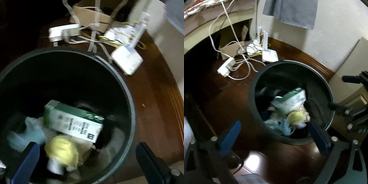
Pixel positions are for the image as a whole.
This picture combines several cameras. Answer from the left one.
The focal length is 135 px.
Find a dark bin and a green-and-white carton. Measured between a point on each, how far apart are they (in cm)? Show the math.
Dark bin: pixel (129, 95), depth ≈ 20.9 cm
Green-and-white carton: pixel (73, 121), depth ≈ 28.6 cm
Difference in the image plane ≈ 10.8 cm
Depth difference = 28.6 - 20.9 = 7.7 cm
Distance = sqrt(difference in the image plane^2 + depth difference^2) = sqrt(10.8^2 + 7.7^2) = 13.3 cm
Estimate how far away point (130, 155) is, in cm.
41.7
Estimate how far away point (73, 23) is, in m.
0.615
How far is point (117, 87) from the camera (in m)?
0.229
